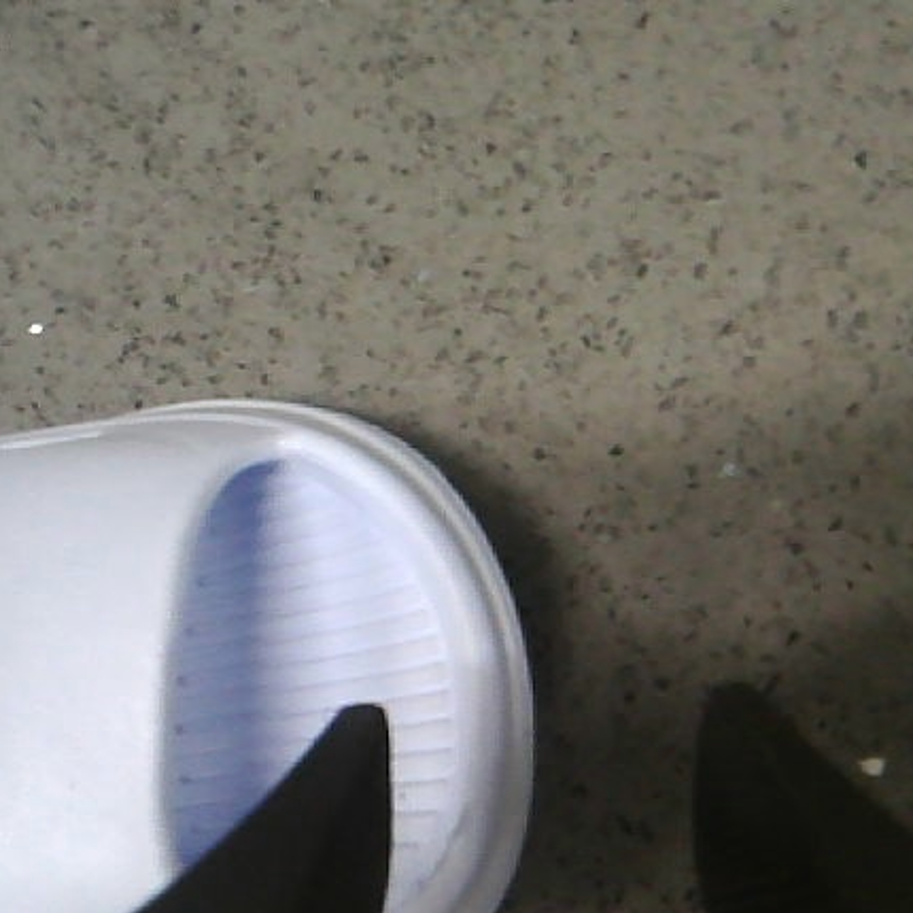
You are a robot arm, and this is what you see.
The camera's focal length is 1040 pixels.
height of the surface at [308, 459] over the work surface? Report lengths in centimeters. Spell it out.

two centimetres

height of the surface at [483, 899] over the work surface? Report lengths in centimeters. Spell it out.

two centimetres

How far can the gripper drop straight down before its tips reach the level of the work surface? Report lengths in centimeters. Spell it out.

five centimetres

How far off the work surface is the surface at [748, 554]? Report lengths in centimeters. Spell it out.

zero centimetres

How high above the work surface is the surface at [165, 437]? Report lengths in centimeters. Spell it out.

three centimetres

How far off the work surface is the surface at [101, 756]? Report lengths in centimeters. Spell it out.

four centimetres

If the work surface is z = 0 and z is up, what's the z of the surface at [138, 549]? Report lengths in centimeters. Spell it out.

four centimetres

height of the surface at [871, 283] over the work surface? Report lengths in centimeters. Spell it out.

zero centimetres

